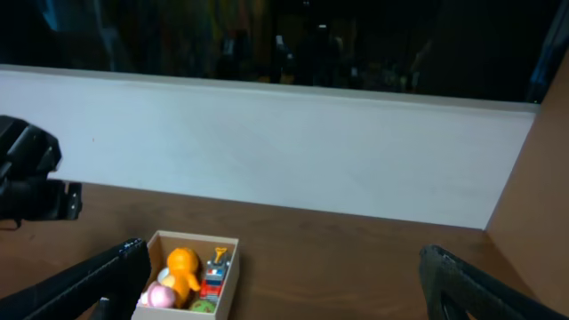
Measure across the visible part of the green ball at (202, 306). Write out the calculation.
Actual size ~ 4.7 cm
Endpoints: (190, 306), (215, 306)
Size in pixels = 215 - 190 = 25 px
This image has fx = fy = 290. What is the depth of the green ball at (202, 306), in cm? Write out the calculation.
Distance from the camera = focal length * actual size / size in pixels = 290 * 4.7 / 25 = 54.5 cm
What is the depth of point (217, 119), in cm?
83.8
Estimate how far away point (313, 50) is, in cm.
76.1
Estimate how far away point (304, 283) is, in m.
0.660
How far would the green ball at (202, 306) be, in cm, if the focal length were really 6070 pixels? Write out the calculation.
Distance from the camera = focal length * actual size / size in pixels = 6070 * 4.7 / 25 = 1141.2 cm
